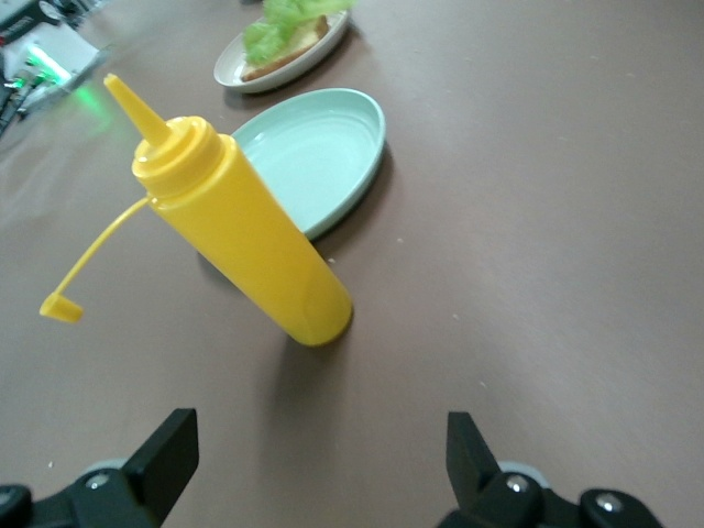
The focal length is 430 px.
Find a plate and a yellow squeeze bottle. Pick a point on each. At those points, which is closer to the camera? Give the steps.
Plate: at (314, 147), depth ~ 39.8 cm
Yellow squeeze bottle: at (204, 187), depth ~ 17.3 cm
Comparison: 17.3 < 39.8
Answer: yellow squeeze bottle
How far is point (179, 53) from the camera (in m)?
0.763
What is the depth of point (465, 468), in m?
0.122
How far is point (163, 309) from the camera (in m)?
0.360
